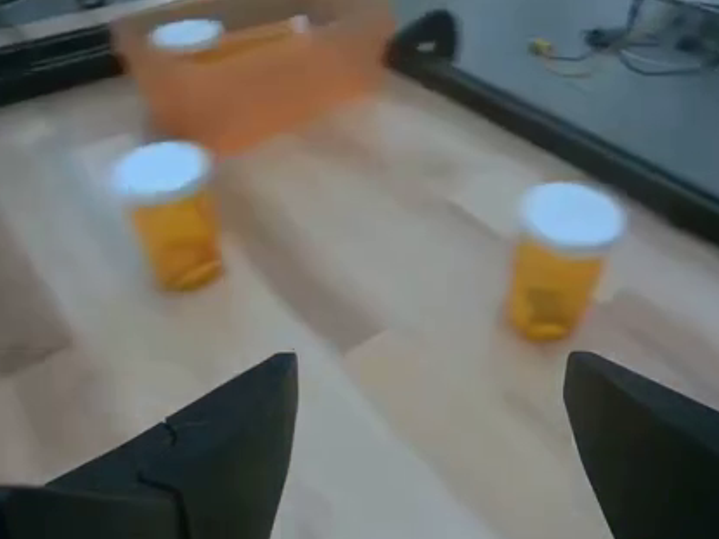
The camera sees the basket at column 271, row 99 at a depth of 402 mm.
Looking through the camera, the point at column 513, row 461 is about 228 mm away.
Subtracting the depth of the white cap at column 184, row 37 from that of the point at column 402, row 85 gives 99 mm.
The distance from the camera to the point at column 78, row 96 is 479 mm.
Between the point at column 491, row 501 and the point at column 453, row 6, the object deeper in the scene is the point at column 453, row 6.
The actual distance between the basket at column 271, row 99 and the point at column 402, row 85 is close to 137 mm.
